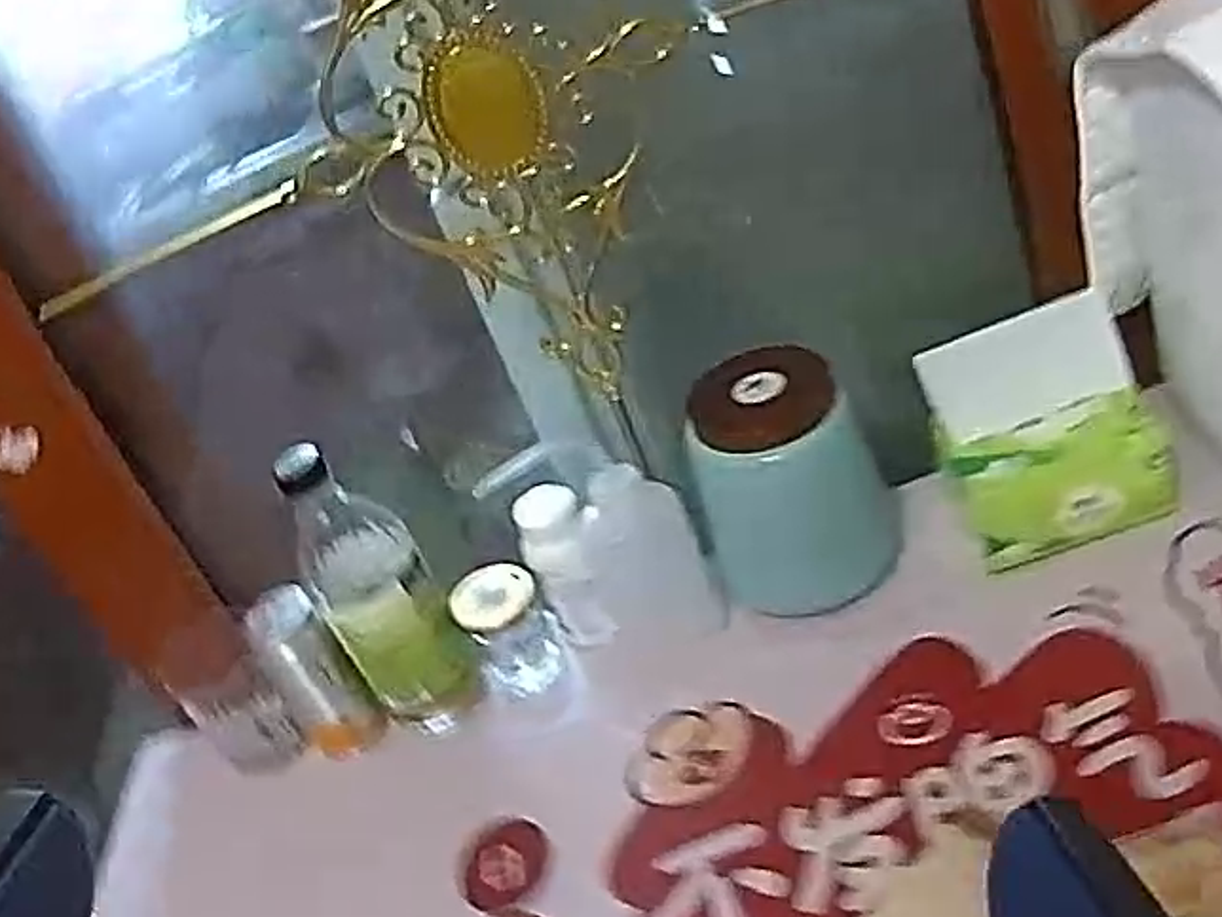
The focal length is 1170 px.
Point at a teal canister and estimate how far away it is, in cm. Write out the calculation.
Position in the image: (792, 496)
Edges: (740, 353), (835, 607)
Apparent size = √((835 − 740)² + (607 − 353)²) = 271 px
Physical size ≈ 16.1 cm
Distance = focal length × physical size ÷ apparent size = 1170 × 16.1 ÷ 271 = 69.5 cm
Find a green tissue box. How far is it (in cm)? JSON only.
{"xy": [1055, 454], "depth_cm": 61.7}
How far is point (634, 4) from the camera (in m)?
0.607
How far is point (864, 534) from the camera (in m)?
0.669
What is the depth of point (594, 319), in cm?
70.4
